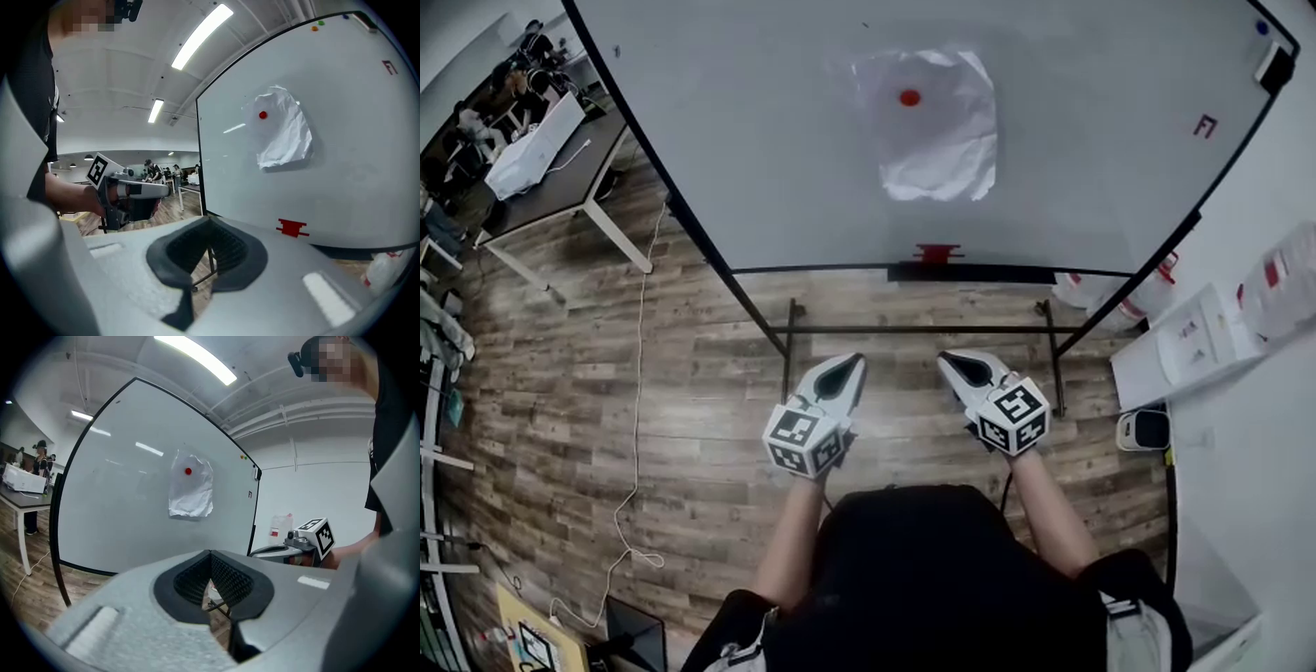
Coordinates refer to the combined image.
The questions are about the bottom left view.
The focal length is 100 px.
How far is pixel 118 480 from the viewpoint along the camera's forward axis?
27.3 centimetres

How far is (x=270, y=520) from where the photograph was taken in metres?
1.319

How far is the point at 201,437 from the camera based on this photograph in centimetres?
48.7

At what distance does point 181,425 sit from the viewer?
41.1 centimetres

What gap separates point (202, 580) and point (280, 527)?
1.298 metres

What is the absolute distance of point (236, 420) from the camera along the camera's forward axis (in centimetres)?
171.8

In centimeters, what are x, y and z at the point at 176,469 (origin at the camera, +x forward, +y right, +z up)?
(41.3, -14.6, 14.5)

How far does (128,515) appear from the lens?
29.9cm

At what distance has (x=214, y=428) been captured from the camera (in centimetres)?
54.5

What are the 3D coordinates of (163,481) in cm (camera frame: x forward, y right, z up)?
(37.8, -19.1, 8.3)

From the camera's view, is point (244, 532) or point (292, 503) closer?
point (244, 532)

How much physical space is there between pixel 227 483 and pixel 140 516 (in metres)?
0.503

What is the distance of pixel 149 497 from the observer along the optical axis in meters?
0.347

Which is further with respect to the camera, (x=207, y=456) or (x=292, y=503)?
(x=292, y=503)

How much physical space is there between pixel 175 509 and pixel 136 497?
0.157m

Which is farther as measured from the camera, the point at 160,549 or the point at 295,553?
the point at 160,549

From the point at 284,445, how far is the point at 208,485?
6.065 ft
